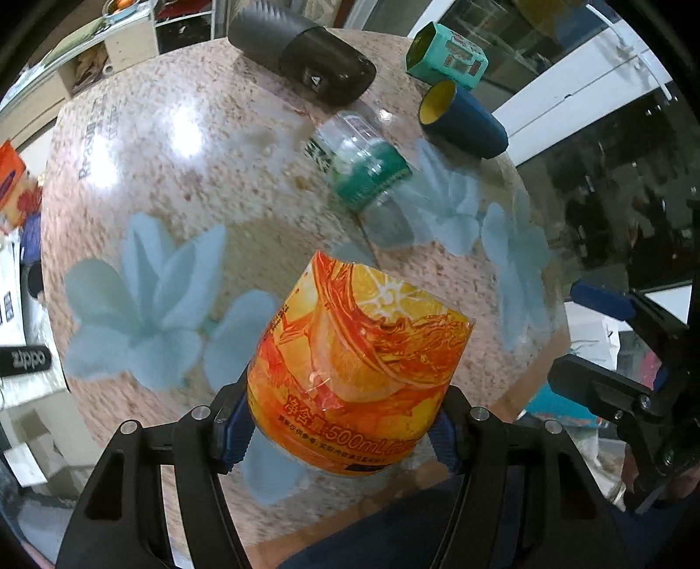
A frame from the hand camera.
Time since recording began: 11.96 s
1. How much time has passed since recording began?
11.96 s have passed since recording began.
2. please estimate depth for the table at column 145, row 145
Depth: 187mm.
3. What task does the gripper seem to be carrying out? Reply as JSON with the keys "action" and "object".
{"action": "holding or moving", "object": "orange container with fruit pictures"}
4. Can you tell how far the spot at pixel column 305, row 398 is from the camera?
I'd say 61mm.
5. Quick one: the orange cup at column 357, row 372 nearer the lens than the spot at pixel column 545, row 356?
Yes
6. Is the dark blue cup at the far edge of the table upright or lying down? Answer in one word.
Lying
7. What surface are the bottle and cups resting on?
They are on a speckled tabletop decorated with large pale blue flowers.
